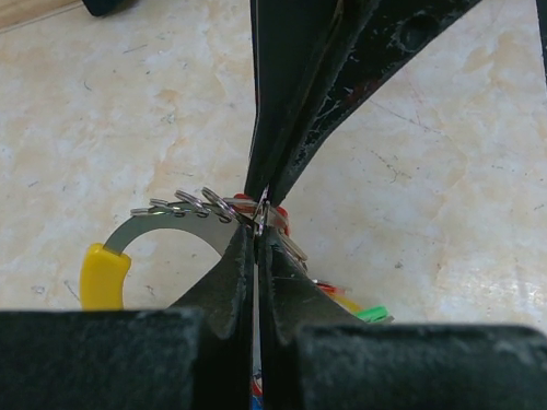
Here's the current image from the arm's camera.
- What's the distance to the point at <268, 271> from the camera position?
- 10.5 cm
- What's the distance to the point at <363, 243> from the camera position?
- 25.8 cm
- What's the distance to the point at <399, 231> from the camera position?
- 25.7 cm
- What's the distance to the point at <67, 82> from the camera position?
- 37.6 cm
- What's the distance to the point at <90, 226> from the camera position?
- 29.6 cm
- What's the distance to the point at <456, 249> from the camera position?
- 24.6 cm
